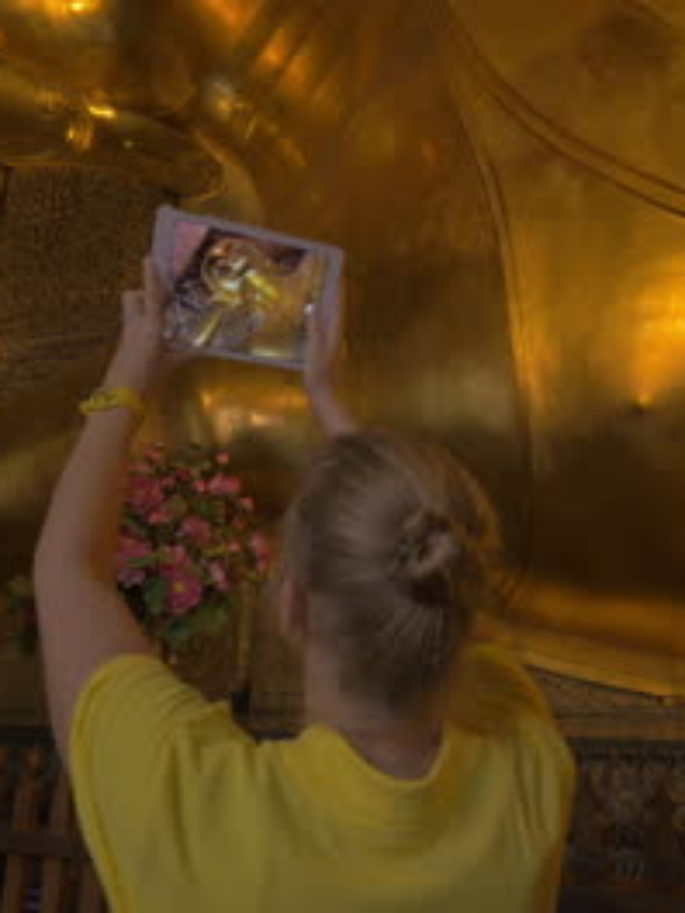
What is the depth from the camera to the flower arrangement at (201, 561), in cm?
177.1
